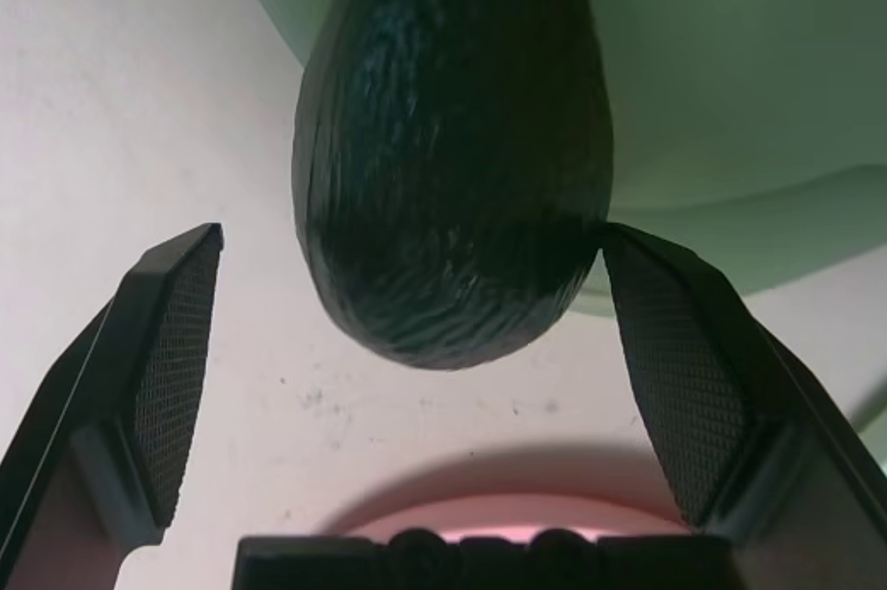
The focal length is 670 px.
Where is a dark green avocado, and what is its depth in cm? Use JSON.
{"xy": [453, 148], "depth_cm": 10.1}
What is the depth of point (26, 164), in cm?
16.7
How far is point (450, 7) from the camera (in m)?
0.10
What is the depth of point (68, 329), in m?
0.19
